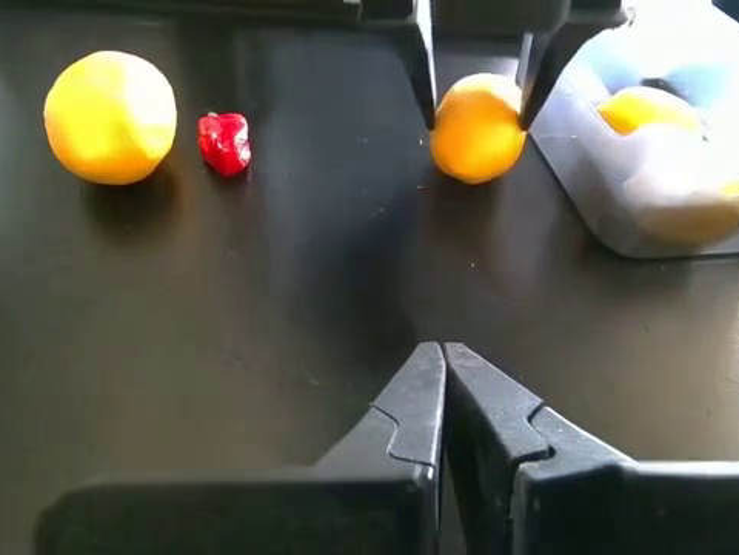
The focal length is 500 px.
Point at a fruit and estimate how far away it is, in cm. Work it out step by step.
Pixel: (110, 107)
Edges: (110, 51), (110, 184)
Apparent span = 184 - 51 = 133 px
Actual span: about 6.4 cm
Distance from the camera = focal length * actual span / apparent span = 500 * 6.4 / 133 = 24.1 cm
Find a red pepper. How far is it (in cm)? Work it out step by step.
Pixel: (224, 128)
Edges: (224, 114), (224, 176)
Apparent span = 176 - 114 = 62 px
Actual span: about 3.4 cm
Distance from the camera = focal length * actual span / apparent span = 500 * 3.4 / 62 = 27.4 cm
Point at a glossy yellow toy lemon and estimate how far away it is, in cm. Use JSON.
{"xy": [641, 107], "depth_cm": 29.1}
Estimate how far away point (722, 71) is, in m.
0.36
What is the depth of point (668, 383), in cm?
23.4
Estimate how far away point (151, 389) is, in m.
0.19
